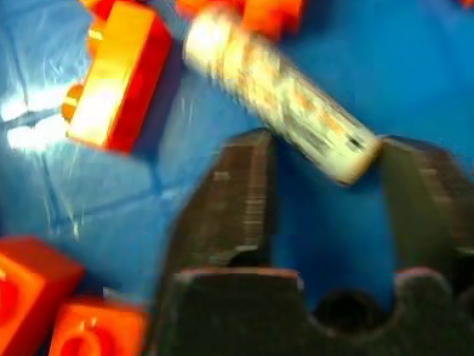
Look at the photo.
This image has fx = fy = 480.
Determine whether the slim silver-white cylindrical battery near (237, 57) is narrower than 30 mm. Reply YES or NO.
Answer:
YES
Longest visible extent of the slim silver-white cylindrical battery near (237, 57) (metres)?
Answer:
It's about 0.049 m long.
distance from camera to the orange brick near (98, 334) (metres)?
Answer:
The camera is 0.089 m from the orange brick near (98, 334).
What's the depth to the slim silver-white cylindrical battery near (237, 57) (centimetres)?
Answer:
Looks like 9.9 cm.
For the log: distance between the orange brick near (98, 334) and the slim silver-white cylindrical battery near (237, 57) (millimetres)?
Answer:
roughly 60 mm
